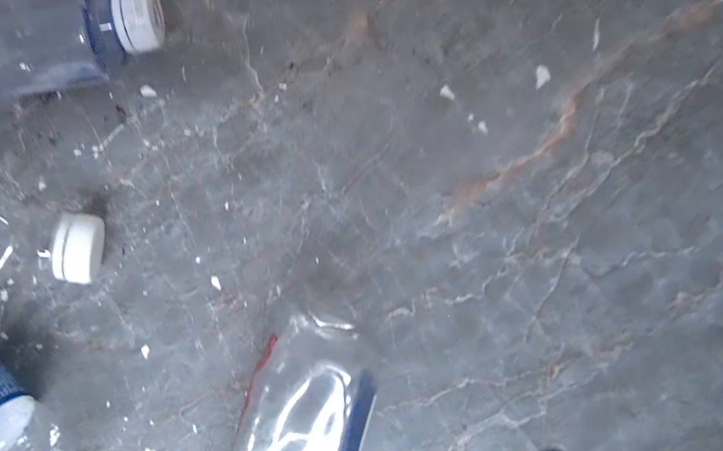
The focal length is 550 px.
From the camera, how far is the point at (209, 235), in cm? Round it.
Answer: 28cm
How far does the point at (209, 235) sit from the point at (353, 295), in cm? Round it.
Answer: 8cm
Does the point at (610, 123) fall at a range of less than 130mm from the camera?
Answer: no
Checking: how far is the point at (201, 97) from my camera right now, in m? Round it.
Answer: 0.28m
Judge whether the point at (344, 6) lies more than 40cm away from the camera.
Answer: no
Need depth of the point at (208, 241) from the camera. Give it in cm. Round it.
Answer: 28cm
